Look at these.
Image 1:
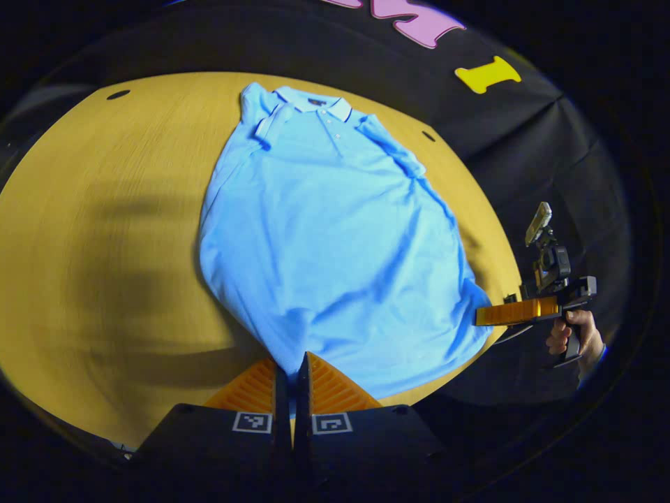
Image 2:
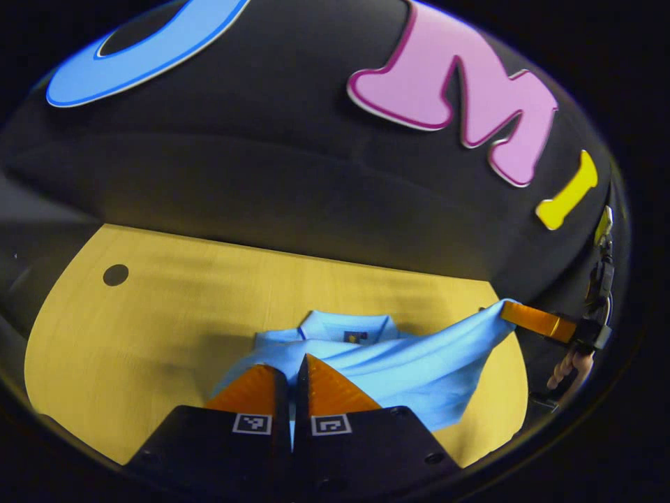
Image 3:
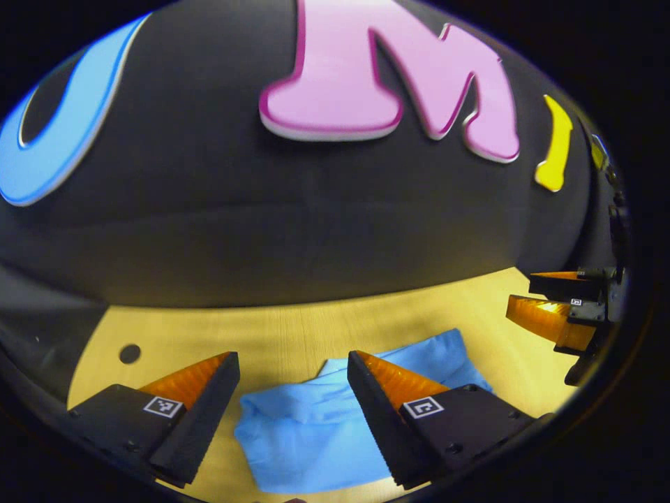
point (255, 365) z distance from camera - 278 millimetres.
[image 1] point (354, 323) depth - 174 millimetres.
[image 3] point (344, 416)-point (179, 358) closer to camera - Point (344, 416).
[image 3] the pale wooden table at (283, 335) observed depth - 337 millimetres.
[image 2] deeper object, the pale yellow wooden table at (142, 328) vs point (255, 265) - Point (255, 265).
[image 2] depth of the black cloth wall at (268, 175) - 230 millimetres.
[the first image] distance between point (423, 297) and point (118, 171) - 364 millimetres.
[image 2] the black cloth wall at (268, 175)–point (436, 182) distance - 205 millimetres.
